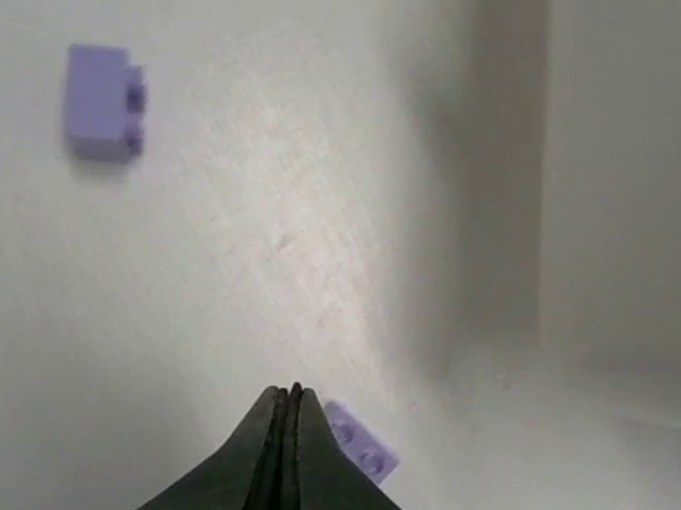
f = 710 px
Check the distance from my fingertips to the purple lego seen at (105, 83).
[A] 696 millimeters [B] 319 millimeters [C] 146 millimeters [D] 67 millimeters
[C] 146 millimeters
